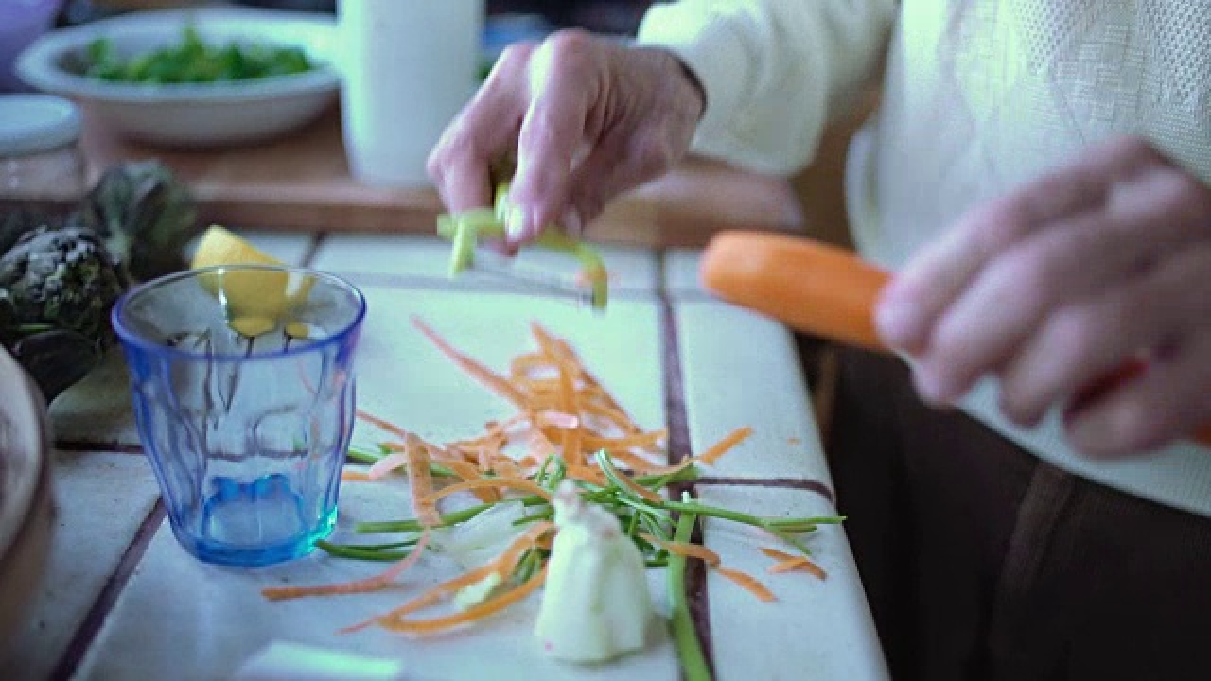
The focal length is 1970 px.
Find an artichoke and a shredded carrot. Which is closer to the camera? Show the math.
Artichoke: pixel (142, 218), depth ≈ 75.7 cm
Shredded carrot: pixel (464, 577), depth ≈ 58.1 cm
Depths: 58.1 < 75.7
Closer to the camera: shredded carrot
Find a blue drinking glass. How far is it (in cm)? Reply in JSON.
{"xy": [245, 401], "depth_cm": 59.0}
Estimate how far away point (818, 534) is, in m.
0.618
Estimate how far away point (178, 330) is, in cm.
61.8
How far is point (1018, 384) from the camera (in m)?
0.493
